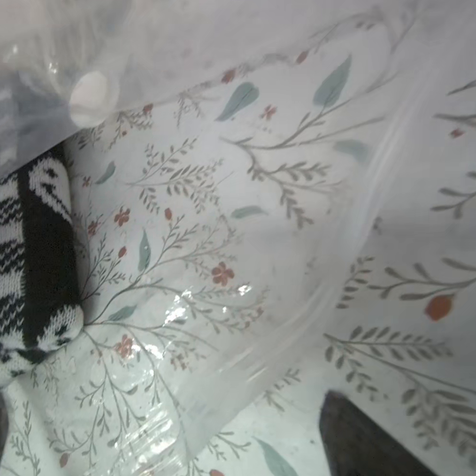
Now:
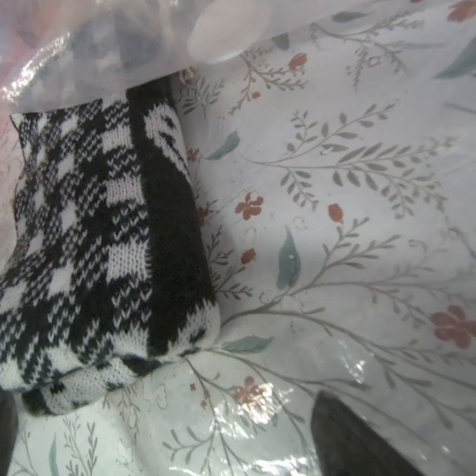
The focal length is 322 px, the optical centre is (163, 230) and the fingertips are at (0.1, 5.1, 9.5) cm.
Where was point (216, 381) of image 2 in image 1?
[105, 343]
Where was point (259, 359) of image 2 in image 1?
[130, 321]
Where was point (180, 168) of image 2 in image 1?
[57, 209]
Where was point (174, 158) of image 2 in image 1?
[52, 202]
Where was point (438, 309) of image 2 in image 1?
[215, 265]
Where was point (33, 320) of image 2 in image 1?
out of view
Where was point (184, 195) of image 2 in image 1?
[58, 228]
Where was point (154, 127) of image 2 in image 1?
[36, 180]
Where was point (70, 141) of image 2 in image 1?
out of view
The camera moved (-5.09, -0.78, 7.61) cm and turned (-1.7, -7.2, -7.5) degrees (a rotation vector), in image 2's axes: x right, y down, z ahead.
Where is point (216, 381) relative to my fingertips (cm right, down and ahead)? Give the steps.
Same point in image 1: (105, 343)
Lens distortion: small
Without the rotation = (105, 343) rotated by (1.7, 7.2, 7.5) degrees = (133, 325)
Shift in x = 133 − 216 = -83 px
Pixels from centre = 133 − 163 = -30 px
Depth = (focal length × move right − pixels from centre × move ahead) / shift = (322 × (-5.09) − (-30) × 7.61) / (-83) = (-1638.98 − (-228.3)) / (-83) = -1410.68 / (-83) = 17.0 cm
Right of the camera ≈ 2.8 cm
Down from the camera ≈ 7.5 cm
From the fingertips = (right, down, depth) − fingertips = (2.8, 7.5, 17.0) − (0.1, 5.1, 9.5) = (2.7, 2.4, 7.5) cm
Between the fingers? no
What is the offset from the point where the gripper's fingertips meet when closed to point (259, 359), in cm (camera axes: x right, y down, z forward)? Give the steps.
Same point in image 1: (130, 321)
Lens distortion: small
Without the rotation = (130, 321) rotated by (1.7, 7.2, 7.5) degrees = (160, 308)
Shift in x = 160 − 259 = -99 px
Pixels from centre = 160 − 163 = -3 px
Depth = (focal length × move right − pixels from centre × move ahead) / shift = (322 × (-5.09) − (-3) × 7.61) / (-99) = (-1638.98 − (-22.83)) / (-99) = -1616.15 / (-99) = 16.3 cm
Right of the camera ≈ 4.9 cm
Down from the camera ≈ 6.2 cm
From the fingertips = (right, down, depth) − fingertips = (4.9, 6.2, 16.3) − (0.1, 5.1, 9.5) = (4.8, 1.1, 6.8) cm
Between the fingers? no
